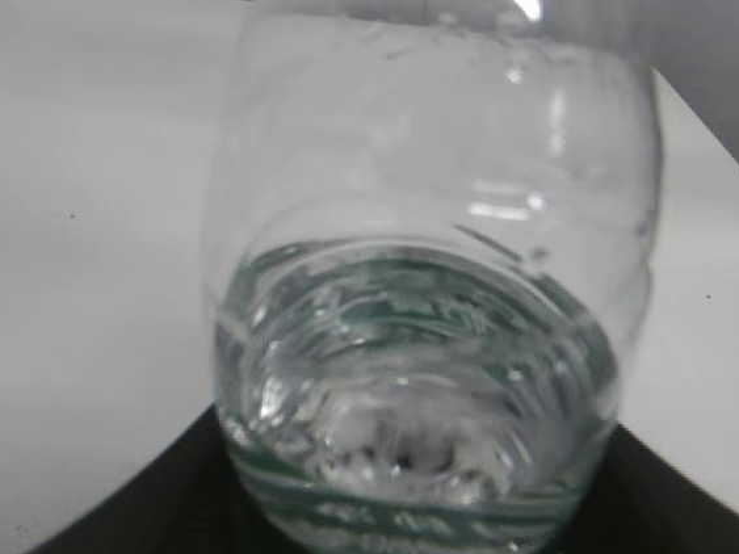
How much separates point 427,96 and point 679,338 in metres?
0.238

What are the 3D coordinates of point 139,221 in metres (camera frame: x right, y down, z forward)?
(-0.098, -0.024, 0.280)

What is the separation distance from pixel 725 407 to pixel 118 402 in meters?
0.194

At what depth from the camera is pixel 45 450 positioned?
0.604 feet

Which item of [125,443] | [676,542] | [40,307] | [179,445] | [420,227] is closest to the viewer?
[676,542]

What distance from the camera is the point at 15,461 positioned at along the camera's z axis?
181 millimetres

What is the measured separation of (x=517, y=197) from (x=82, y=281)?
20.0 cm

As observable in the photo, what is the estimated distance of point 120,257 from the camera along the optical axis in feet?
0.846

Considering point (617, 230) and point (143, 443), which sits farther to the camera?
point (617, 230)

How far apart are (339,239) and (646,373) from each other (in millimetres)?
131

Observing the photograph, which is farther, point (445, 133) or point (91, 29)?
point (91, 29)

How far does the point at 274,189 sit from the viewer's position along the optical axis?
31.0 centimetres

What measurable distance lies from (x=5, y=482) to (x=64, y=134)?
0.217m

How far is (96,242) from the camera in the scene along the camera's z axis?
265 millimetres

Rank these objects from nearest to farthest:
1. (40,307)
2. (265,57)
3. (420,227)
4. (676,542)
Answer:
(676,542)
(40,307)
(420,227)
(265,57)

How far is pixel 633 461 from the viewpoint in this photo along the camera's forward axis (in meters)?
0.091

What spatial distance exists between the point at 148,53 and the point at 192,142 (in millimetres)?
144

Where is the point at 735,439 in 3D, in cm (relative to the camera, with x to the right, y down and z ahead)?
(11.5, 5.1, 20.4)

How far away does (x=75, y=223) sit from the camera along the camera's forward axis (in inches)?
10.81

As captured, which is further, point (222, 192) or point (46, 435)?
point (222, 192)

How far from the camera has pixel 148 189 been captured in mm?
302

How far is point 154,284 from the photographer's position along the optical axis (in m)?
0.247

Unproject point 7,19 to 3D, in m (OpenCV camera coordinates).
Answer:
(-0.268, -0.191, 0.482)
